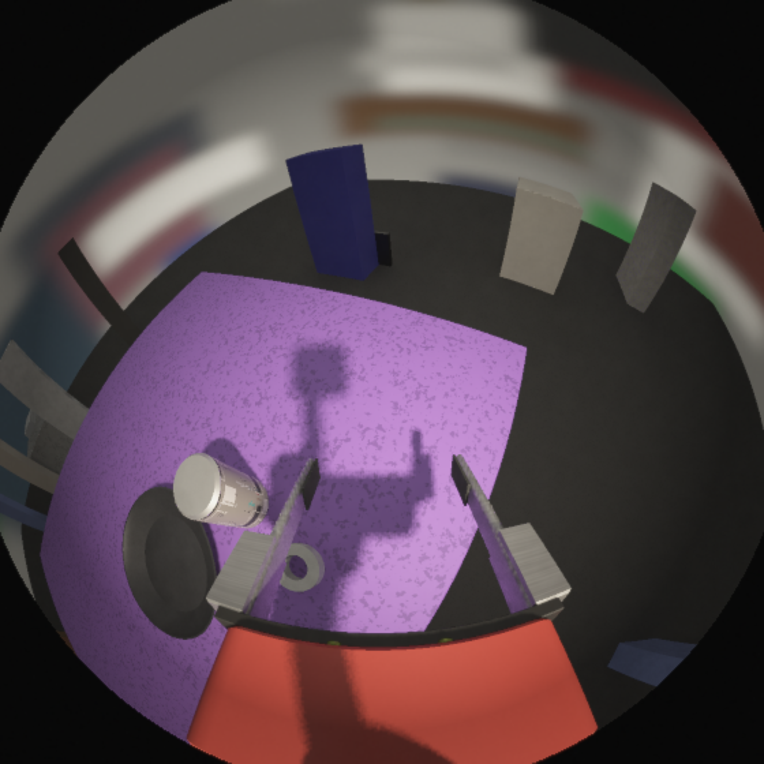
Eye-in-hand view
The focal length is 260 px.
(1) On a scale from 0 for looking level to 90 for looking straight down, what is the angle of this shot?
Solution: 57°
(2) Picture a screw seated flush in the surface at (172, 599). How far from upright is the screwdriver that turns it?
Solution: 2°
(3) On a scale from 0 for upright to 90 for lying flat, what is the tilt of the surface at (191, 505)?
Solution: 90°
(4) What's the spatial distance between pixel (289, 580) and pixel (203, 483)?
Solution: 15 centimetres
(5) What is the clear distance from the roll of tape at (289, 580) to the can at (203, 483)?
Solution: 5 centimetres
